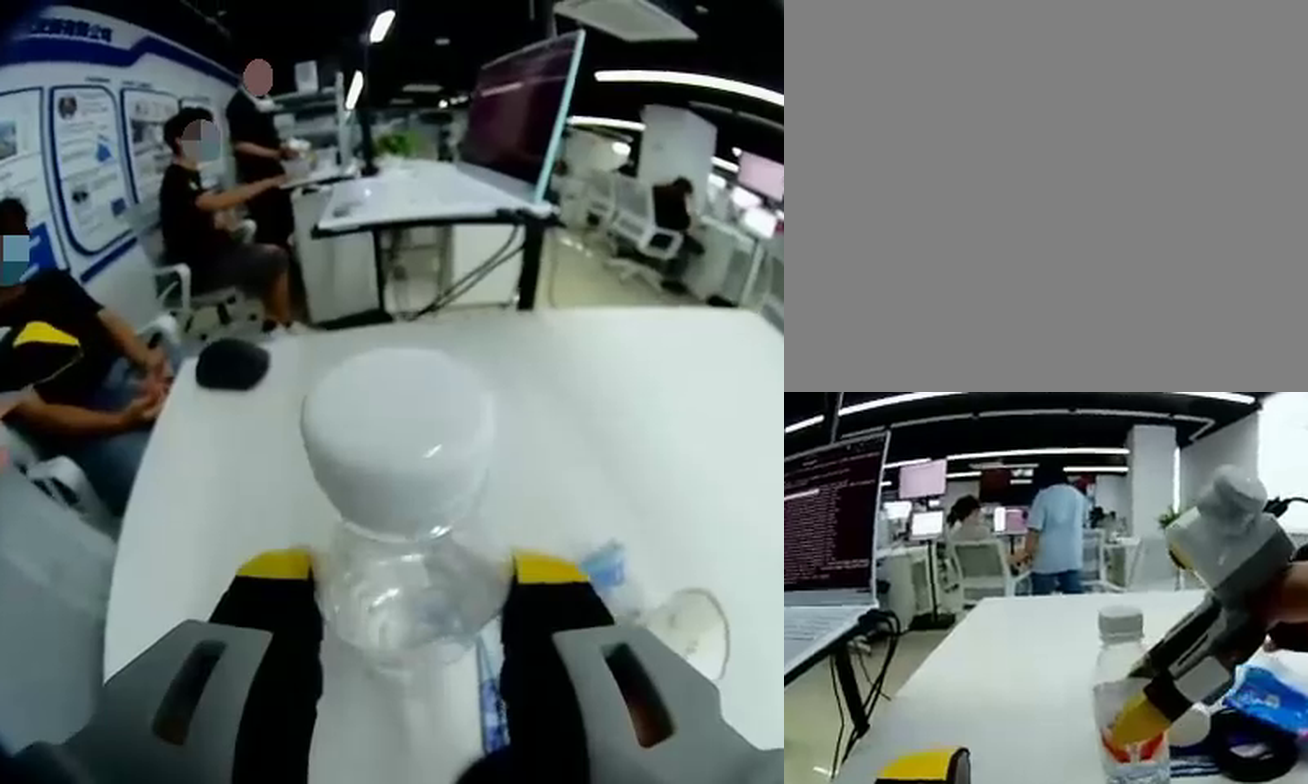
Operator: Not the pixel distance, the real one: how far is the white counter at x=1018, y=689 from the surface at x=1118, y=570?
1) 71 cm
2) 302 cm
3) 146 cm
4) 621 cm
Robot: 2
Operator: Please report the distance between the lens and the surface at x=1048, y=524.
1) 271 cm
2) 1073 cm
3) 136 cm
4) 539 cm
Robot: 1
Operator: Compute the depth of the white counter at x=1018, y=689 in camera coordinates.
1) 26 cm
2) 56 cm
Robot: 2
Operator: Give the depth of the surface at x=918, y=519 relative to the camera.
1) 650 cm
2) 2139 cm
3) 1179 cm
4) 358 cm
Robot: 4
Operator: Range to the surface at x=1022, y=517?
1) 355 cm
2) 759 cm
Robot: 1
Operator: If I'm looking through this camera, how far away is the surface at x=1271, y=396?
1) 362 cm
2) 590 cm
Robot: 1
